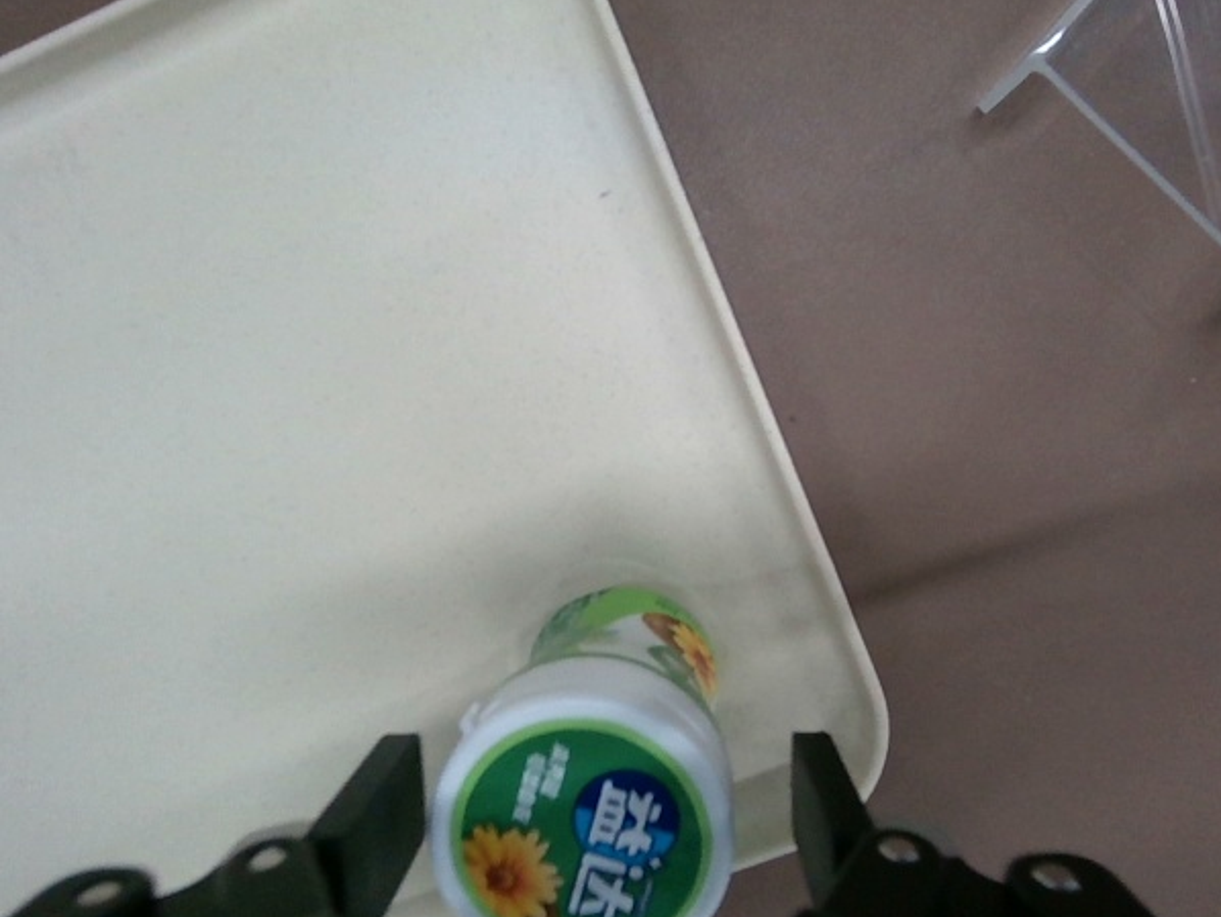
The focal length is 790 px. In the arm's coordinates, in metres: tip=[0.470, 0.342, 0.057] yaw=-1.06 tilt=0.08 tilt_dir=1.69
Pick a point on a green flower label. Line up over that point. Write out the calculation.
Green flower label: pixel (589, 826)
Spot straight below the gripper: (613, 753)
Error right in the image ~ -0.002 m
Error up in the image ~ -0.003 m
Image right, in the arm's axes = (cos(yaw), sin(yaw)) = (cos(-1.06), sin(-1.06)) = (0.489, -0.872)
Image up, in the arm's axes = (-sin(yaw), cos(yaw)) = (0.872, 0.489)
Move = error right * image right + error up * image up = -0.002 * (0.489, -0.872) + (-0.003) * (0.872, 0.489) = (-0.004, 0.000) m
Goal = tip + move = (0.470, 0.342) + (-0.004, 0.000) = (0.466, 0.342) m
Length of the move = sqrt((-0.004)**2 + 0.000**2) = 0.004 m
Lined up before the move (within 0.02 m)? 0.004 < 0.02, so yes
